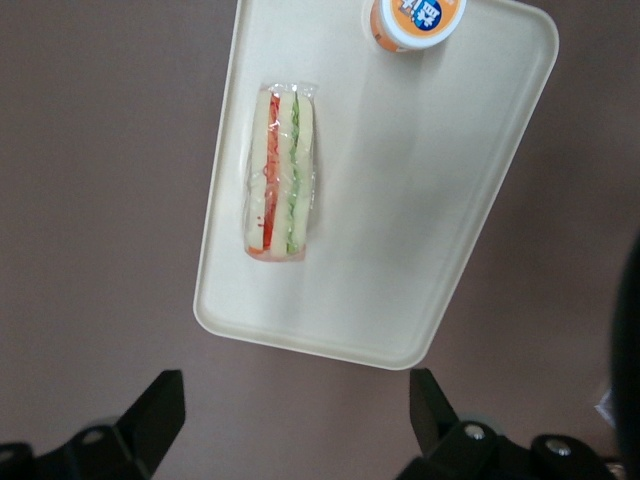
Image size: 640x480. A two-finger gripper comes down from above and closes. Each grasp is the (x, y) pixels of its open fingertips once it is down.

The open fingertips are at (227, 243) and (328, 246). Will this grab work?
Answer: Yes

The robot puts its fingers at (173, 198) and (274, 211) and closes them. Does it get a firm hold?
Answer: No

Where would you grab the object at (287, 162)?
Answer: [[227, 215], [327, 244]]

